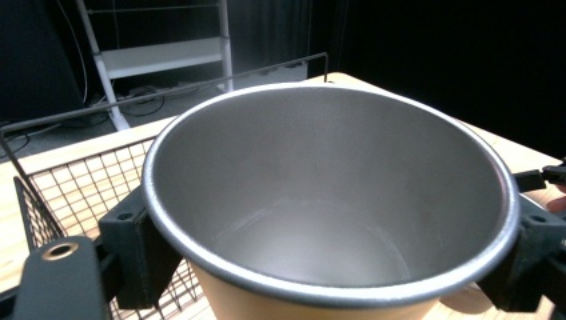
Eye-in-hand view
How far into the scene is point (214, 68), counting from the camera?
2.23 m.

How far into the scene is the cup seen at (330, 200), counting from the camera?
0.14 m.

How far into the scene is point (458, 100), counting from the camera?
1.11 m.

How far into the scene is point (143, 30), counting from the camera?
1.79 m.

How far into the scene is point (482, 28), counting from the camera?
0.97 m.

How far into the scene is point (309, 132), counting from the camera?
0.12 m.

